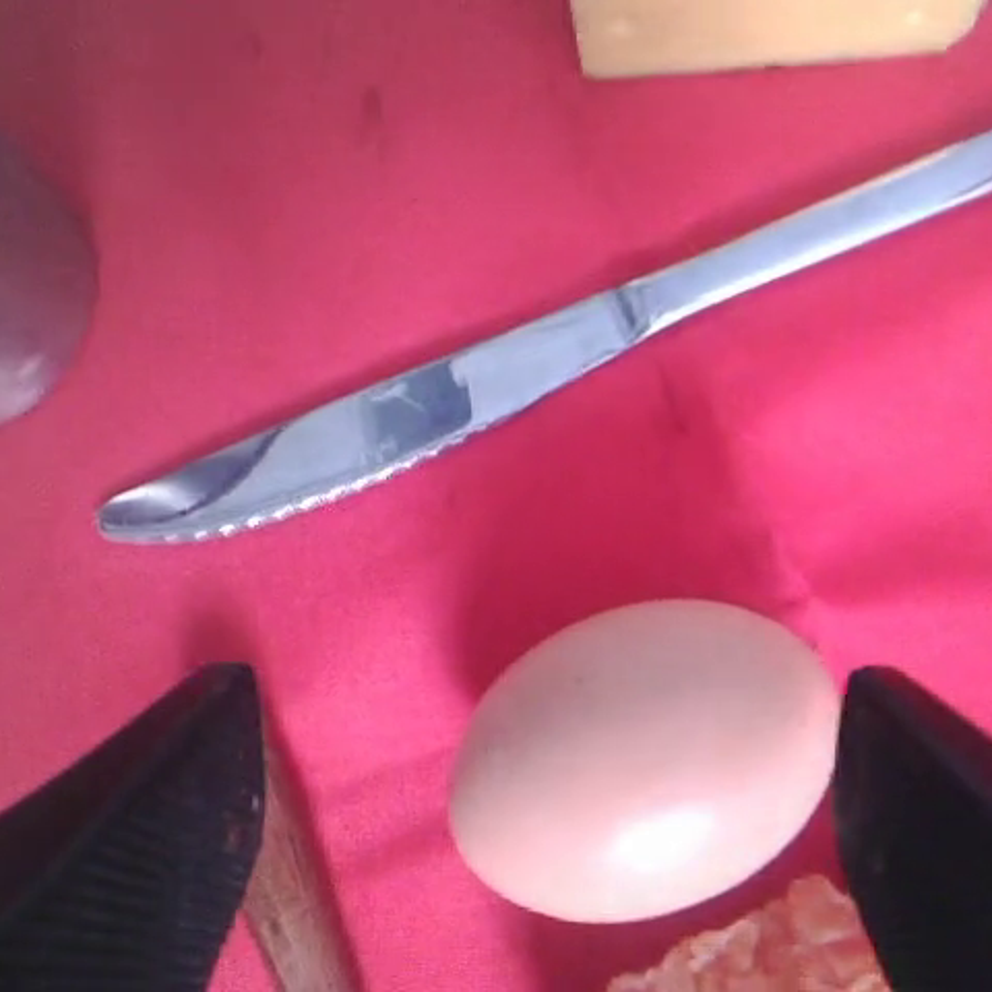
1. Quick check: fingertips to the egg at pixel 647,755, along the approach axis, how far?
0.7 centimetres
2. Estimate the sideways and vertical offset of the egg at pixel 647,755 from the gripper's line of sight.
1.2 centimetres to the right / 0.8 centimetres down
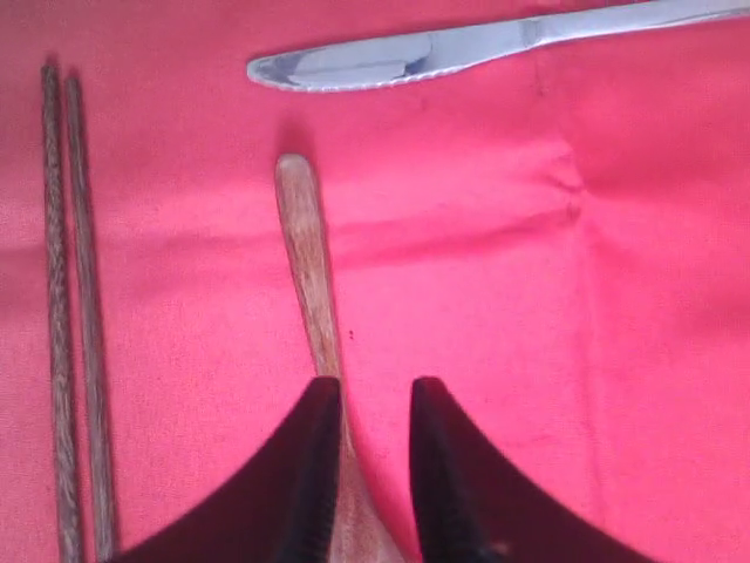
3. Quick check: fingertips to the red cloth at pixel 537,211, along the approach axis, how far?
9.7 centimetres
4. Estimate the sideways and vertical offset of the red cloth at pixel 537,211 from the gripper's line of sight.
5.8 centimetres to the right / 1.7 centimetres up
